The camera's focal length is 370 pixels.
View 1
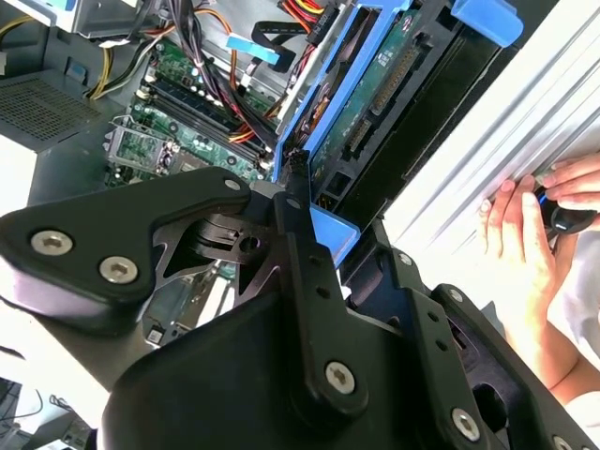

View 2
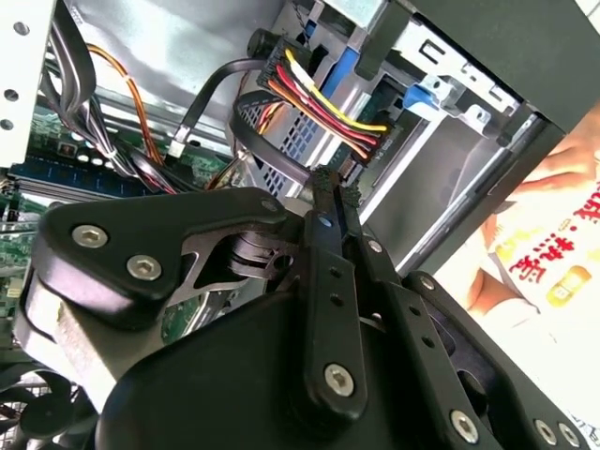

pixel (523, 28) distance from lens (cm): 14.0
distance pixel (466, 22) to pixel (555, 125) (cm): 8.7
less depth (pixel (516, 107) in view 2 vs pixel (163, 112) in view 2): pixel (516, 107) in view 2
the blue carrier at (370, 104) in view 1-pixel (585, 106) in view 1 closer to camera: blue carrier at (370, 104) in view 1
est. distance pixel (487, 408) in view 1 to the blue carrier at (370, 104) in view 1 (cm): 9.5
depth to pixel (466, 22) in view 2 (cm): 13.1
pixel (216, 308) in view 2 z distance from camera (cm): 32.6
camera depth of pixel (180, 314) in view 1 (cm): 44.2
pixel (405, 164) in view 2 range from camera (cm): 19.1
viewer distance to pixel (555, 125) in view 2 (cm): 18.1
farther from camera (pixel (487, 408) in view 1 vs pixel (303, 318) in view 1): pixel (487, 408) in view 1
